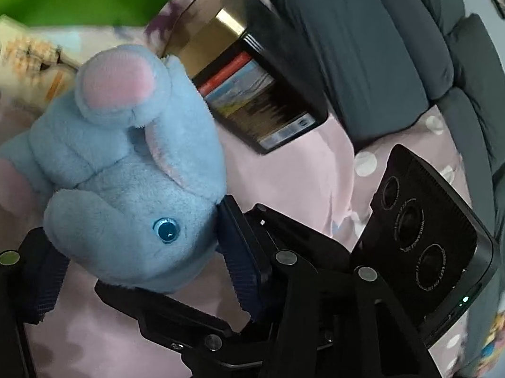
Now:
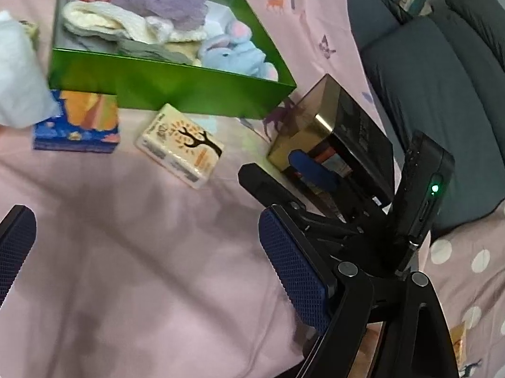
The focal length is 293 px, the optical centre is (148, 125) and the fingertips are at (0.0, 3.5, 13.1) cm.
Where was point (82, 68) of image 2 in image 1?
out of view
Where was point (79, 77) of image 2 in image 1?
out of view
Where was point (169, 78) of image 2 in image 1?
out of view
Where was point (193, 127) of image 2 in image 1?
[40, 43]
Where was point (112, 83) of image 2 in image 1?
out of view
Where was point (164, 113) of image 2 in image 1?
out of view
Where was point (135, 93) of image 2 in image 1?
out of view
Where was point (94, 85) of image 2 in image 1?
out of view
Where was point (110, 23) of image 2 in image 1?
out of view
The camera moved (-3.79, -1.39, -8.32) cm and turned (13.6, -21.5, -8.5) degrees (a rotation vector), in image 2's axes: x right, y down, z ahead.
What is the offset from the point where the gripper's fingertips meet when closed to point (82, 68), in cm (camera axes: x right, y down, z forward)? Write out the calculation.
Match in image 1: out of view, so can't triangulate
Depth ≈ 23.6 cm
Right of the camera ≈ -5.5 cm
Down from the camera ≈ -4.7 cm
Offset = (right, down, depth) − fingertips = (-5.5, -4.7, 23.6) − (0.0, 3.5, 13.1) = (-5.5, -8.2, 10.5) cm
Between the fingers? no
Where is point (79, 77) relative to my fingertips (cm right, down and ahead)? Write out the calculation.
Match in image 1: out of view, so can't triangulate
Depth ≈ 24.4 cm
Right of the camera ≈ -5.9 cm
Down from the camera ≈ -4.1 cm
Offset = (right, down, depth) − fingertips = (-5.9, -4.1, 24.4) − (0.0, 3.5, 13.1) = (-5.9, -7.6, 11.3) cm
Between the fingers? no
